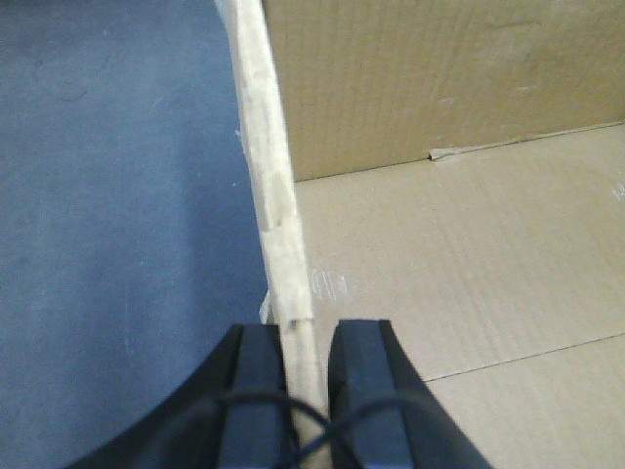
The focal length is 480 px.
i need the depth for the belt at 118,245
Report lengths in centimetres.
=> 54.2 cm
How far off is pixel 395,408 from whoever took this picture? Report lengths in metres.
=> 0.075 m
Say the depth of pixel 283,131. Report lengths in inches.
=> 4.2 in
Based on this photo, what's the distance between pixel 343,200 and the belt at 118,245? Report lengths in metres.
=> 0.313 m
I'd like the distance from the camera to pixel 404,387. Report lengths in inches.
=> 3.2 in
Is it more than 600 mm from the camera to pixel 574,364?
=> no
